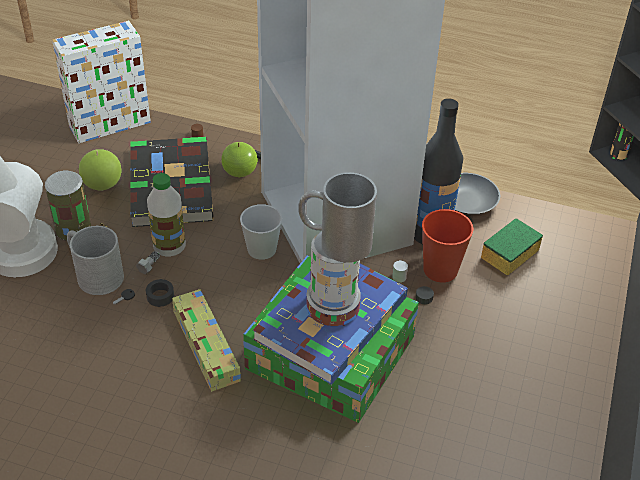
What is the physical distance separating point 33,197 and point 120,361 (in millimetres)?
328

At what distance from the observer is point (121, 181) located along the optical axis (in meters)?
1.919

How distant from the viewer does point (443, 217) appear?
1.730 metres

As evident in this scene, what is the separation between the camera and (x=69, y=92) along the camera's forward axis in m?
1.909

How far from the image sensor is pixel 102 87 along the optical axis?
1.938 m

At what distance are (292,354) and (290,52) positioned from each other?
53.9 centimetres

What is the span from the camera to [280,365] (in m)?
1.535

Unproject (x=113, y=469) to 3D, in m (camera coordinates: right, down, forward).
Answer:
(-0.310, 0.345, 1.457)

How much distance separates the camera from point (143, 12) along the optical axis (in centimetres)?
353.3

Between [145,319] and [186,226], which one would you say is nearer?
[145,319]

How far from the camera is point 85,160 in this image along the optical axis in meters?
1.856

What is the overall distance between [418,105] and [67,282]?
2.272ft

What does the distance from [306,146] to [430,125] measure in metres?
1.608

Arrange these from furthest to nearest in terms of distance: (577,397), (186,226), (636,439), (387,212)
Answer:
1. (186,226)
2. (387,212)
3. (577,397)
4. (636,439)

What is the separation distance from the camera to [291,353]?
4.874ft

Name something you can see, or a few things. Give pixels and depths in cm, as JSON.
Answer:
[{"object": "mug", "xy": [96, 269], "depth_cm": 165.9}, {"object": "book", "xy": [325, 341], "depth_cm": 149.6}]

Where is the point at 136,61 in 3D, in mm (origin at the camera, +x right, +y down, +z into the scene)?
(-367, -357, 1937)

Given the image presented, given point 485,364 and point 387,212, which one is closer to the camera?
point 485,364
